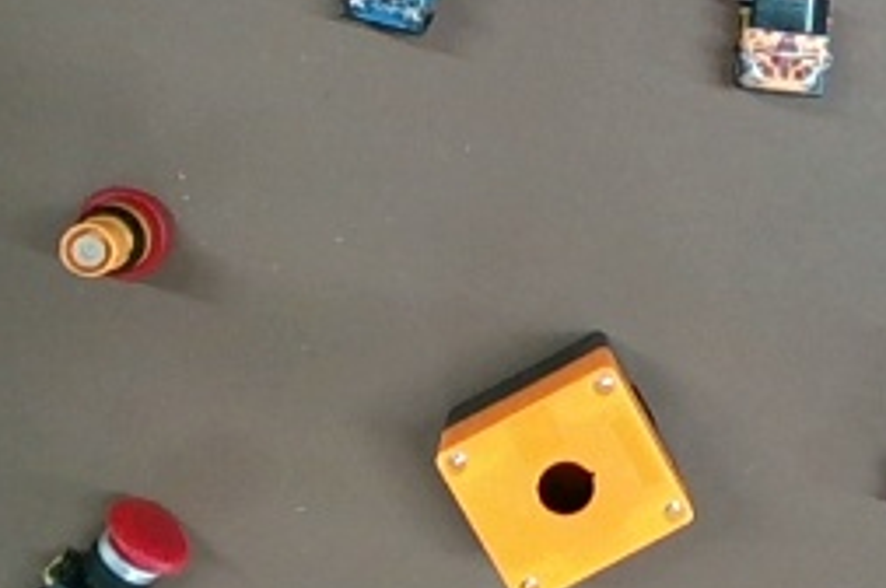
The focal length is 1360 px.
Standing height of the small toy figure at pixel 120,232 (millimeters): 46
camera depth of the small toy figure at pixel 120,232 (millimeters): 533
